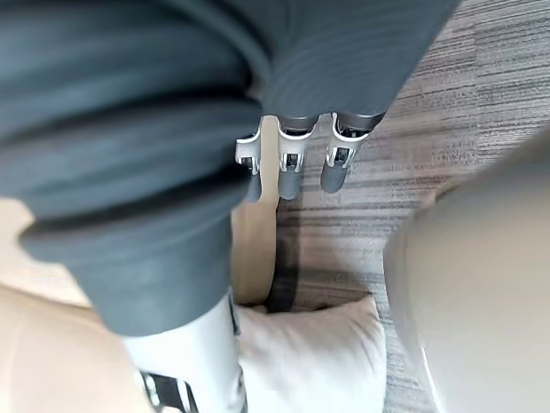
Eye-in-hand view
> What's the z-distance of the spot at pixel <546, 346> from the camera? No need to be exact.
7 centimeters
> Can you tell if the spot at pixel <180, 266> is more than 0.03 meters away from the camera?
yes
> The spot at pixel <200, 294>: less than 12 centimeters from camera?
yes
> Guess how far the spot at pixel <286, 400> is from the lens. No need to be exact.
31 centimeters
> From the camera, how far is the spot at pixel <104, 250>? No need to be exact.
5 centimeters
